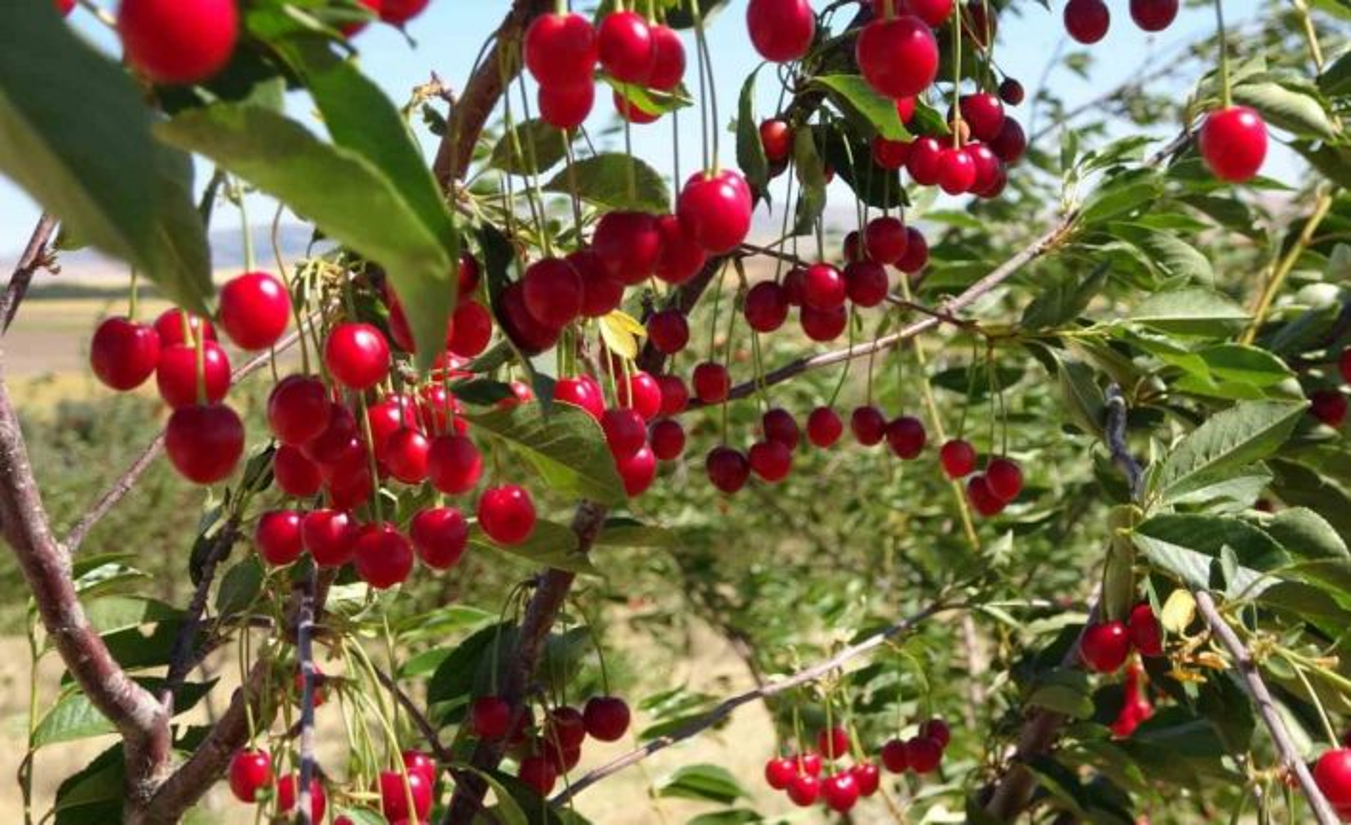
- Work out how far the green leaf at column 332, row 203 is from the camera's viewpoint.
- From where the picture was taken, the green leaf at column 332, row 203 is about 40.2 centimetres away.
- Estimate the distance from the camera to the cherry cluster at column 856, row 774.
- The depth of the cherry cluster at column 856, row 774 is 97.8 centimetres.
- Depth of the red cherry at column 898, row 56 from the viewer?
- Seen from the camera, the red cherry at column 898, row 56 lies at a depth of 56.2 centimetres.
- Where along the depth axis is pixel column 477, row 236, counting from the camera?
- Pixel column 477, row 236 sits 55.6 centimetres from the camera.
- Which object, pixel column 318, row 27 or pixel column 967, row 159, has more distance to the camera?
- Ranking pixel column 318, row 27 and pixel column 967, row 159 by depth, the farther comes out as pixel column 967, row 159.
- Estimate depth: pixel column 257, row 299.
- Pixel column 257, row 299 appears at a camera distance of 50.1 centimetres.
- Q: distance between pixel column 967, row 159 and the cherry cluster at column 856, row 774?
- Going straight from pixel column 967, row 159 to the cherry cluster at column 856, row 774 covers 37.8 centimetres.
